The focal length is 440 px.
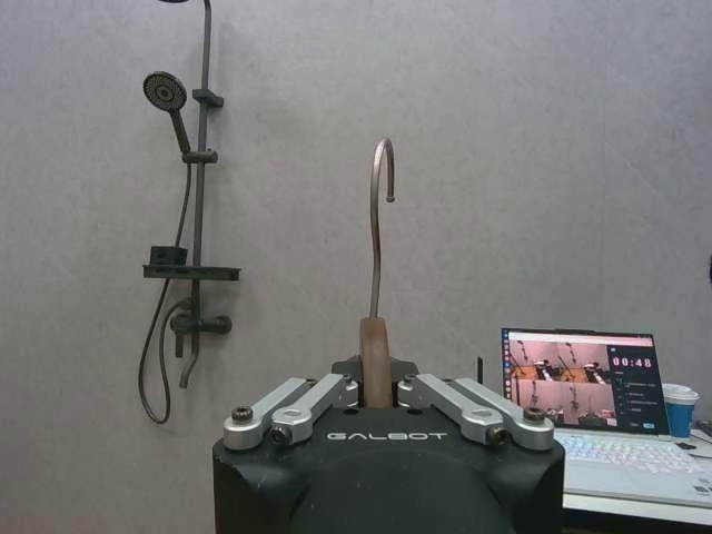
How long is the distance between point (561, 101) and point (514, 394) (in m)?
0.817

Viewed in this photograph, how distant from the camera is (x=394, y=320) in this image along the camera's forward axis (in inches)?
50.85

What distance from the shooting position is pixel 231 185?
1.398 m

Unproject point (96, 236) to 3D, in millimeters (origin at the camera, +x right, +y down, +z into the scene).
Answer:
(-877, -116, 1489)

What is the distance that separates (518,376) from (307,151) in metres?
0.878

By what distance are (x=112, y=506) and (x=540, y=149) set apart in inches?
69.66

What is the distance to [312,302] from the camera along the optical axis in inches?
52.81

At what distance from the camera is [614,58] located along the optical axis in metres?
1.192

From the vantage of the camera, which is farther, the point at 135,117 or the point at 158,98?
the point at 135,117

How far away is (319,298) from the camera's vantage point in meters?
1.337

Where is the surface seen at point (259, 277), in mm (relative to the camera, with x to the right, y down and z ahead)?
(-289, 23, 1375)

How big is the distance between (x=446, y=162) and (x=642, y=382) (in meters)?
0.745

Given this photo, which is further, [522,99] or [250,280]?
[250,280]

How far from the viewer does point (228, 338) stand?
1.390m

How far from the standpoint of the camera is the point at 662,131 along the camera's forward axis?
1.167 metres

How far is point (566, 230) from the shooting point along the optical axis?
3.965 feet

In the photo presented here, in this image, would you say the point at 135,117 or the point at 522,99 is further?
the point at 135,117

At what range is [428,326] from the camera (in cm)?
127.4

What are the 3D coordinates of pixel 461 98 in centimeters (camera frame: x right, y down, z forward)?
(32.0, -50.2, 126.8)

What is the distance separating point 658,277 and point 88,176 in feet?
5.909

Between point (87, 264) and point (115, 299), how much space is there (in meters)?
0.165
